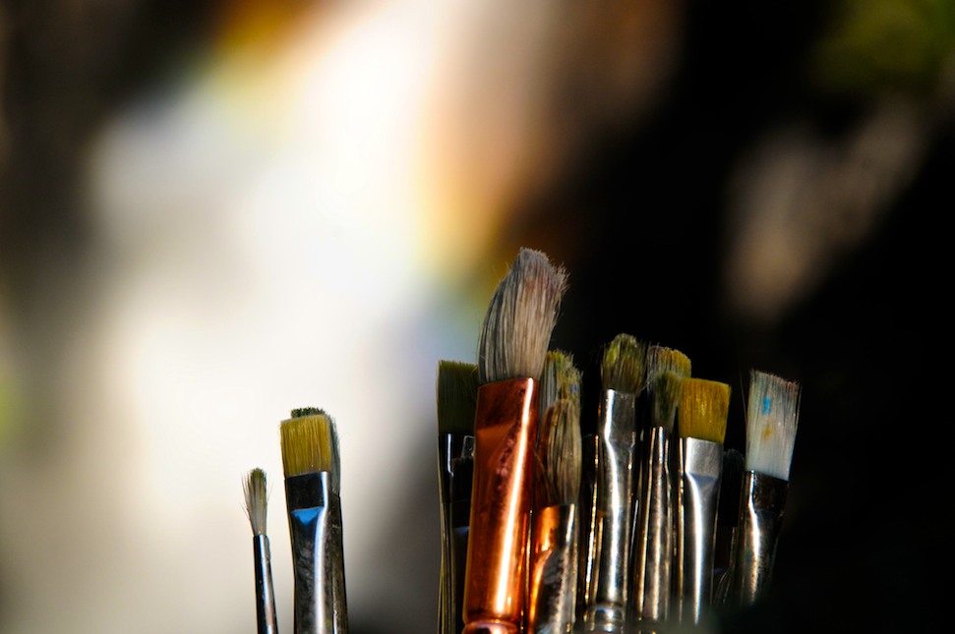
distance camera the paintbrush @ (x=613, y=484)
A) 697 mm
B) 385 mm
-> B
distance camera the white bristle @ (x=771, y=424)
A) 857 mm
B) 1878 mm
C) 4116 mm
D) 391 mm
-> D
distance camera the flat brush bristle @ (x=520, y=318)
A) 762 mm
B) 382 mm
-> B
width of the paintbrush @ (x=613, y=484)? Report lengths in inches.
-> 0.3 in
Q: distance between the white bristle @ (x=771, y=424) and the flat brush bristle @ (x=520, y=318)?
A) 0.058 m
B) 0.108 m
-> A
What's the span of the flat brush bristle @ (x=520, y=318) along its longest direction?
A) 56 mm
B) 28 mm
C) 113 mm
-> B
